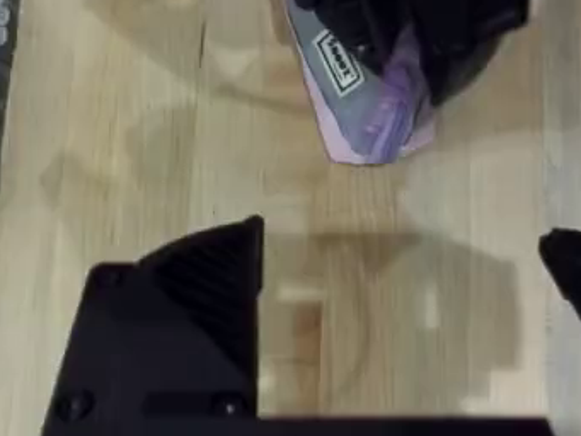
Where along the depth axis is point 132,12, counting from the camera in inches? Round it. 17 in
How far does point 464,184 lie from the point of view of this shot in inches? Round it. 16 in
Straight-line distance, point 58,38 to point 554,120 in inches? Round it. 13 in
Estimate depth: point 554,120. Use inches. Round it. 16 in
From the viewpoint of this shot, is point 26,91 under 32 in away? yes
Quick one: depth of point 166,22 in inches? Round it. 17 in
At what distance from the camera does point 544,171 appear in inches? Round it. 16 in
